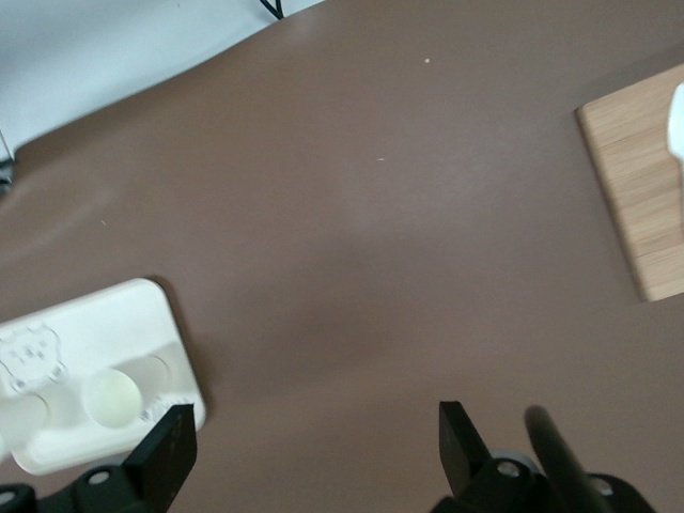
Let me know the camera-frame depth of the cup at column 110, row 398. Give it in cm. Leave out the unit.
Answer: 51.2
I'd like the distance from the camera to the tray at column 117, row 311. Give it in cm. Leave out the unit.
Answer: 56.7
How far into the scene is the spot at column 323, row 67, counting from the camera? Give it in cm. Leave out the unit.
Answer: 50.6
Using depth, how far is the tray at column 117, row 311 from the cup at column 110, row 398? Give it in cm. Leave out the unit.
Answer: 11.7
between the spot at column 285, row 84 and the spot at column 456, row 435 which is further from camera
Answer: spot at column 285, row 84
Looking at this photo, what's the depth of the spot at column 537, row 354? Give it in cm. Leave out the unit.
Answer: 50.6
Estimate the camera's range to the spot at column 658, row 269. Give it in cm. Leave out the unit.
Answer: 46.6
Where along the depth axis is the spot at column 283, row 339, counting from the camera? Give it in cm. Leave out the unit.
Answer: 54.5
